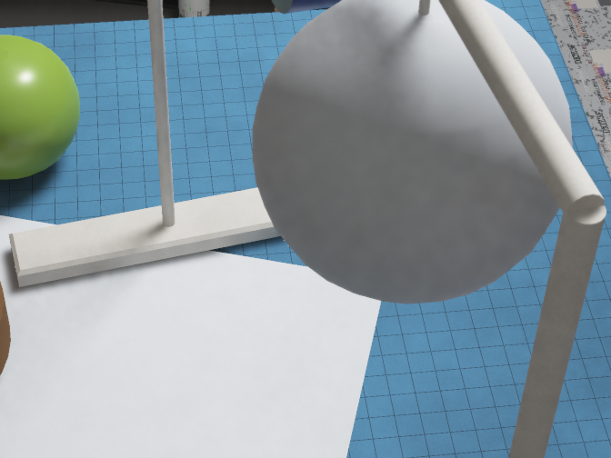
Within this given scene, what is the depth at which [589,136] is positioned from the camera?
79.8 centimetres

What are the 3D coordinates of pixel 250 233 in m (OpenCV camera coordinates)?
(-0.028, 0.002, 0.727)

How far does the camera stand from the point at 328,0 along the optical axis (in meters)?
0.380

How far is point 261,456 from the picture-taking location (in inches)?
25.26

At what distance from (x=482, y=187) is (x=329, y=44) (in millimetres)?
41

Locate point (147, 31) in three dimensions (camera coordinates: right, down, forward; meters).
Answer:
(-0.095, -0.119, 0.854)

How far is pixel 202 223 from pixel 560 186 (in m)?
0.515

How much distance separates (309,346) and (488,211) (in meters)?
0.422

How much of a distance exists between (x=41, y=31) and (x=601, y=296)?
0.370 m

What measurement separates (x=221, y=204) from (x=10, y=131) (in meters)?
0.113

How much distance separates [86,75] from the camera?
0.824 m

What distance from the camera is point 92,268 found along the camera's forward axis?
711mm

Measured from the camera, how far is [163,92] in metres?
0.659

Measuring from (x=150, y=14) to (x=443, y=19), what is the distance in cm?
37.0

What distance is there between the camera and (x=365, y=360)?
2.236 feet

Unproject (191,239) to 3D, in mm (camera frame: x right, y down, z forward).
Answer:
(-58, 5, 719)

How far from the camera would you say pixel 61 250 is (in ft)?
2.330

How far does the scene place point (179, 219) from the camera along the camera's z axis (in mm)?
727
